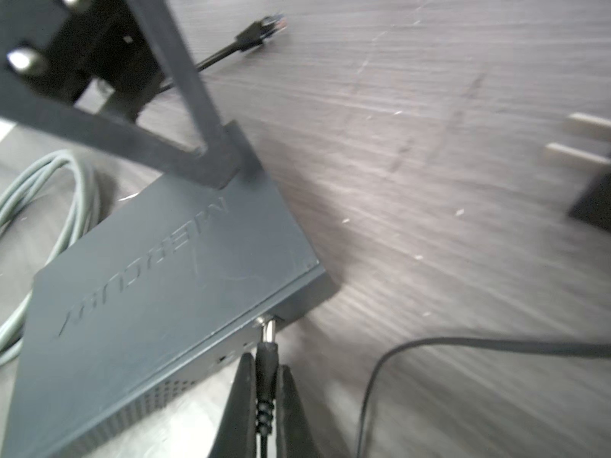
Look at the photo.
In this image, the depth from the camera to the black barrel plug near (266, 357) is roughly 8.4 cm.
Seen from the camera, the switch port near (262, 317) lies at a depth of 9.1 cm.
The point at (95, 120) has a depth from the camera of 7.5 cm.
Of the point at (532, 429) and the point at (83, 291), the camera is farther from the point at (83, 291).
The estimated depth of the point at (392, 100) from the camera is 14.5 cm.
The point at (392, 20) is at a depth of 17.2 cm.
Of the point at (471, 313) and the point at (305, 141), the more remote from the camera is the point at (305, 141).
